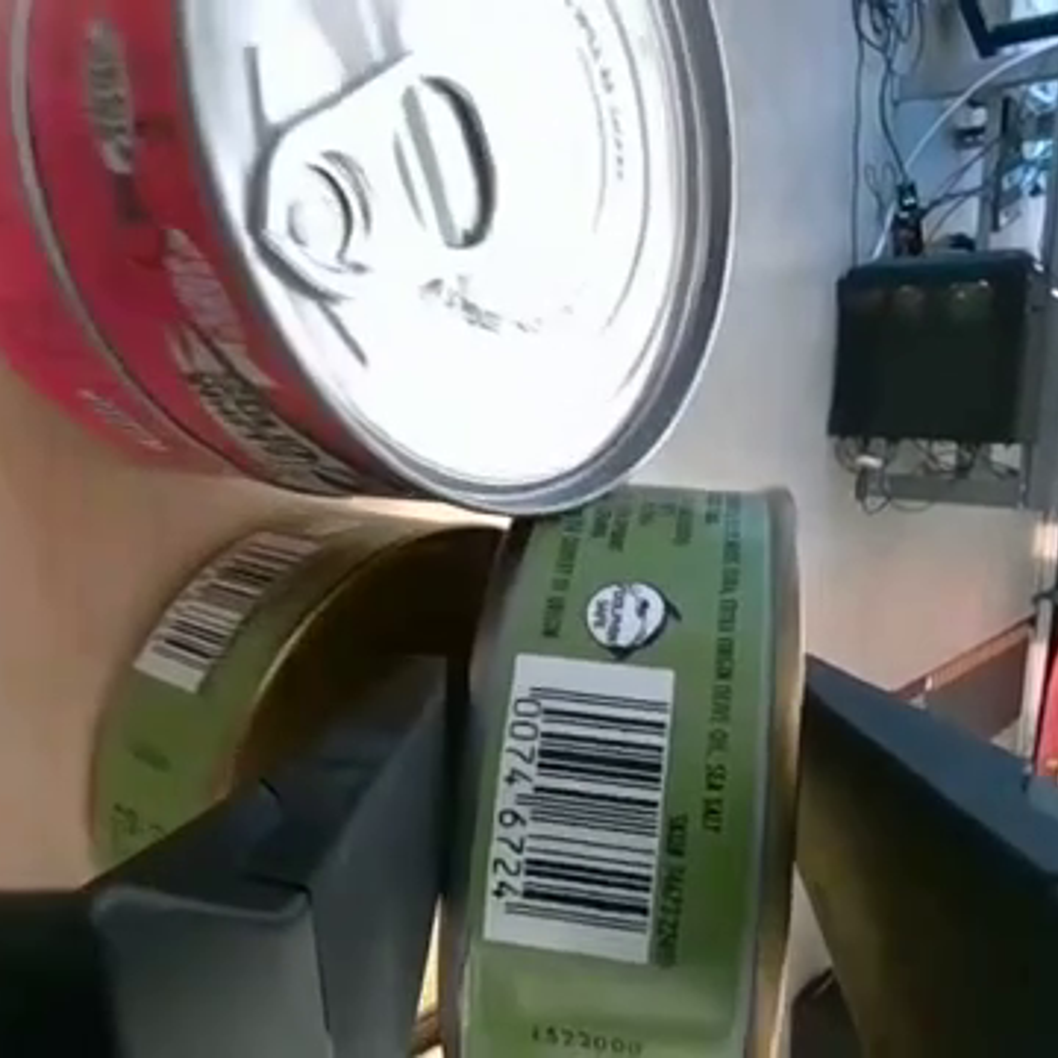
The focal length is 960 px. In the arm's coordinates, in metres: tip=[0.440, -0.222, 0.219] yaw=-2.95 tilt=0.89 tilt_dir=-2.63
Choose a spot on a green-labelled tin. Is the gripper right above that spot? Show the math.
Green-labelled tin: at (621, 747)
Going straight down, the gripper lands at: (410, 642)
Error right in the picture ≈ -0.015 m, ignoring height (the point only appears right of the landing spot because of the viewpoint)
Error up in the picture ≈ -0.001 m
Picture right, in the arm's axes = (cos(yaw), sin(yaw)) = (cos(-2.95), sin(-2.95)) = (-0.982, -0.190)
Picture up, in the arm's axes = (-sin(yaw), cos(yaw)) = (0.190, -0.982)
Move = error right × picture right + error up × picture up = -0.015 × (-0.982, -0.190) + (-0.001) × (0.190, -0.982) = (0.015, 0.004) m
Target = tip + move = (0.440, -0.222) + (0.015, 0.004) = (0.455, -0.218) m
Length of the move = √(0.015² + 0.004²) = 0.016 m
Lined up (within 0.02 m)? 0.016 < 0.02, so yes
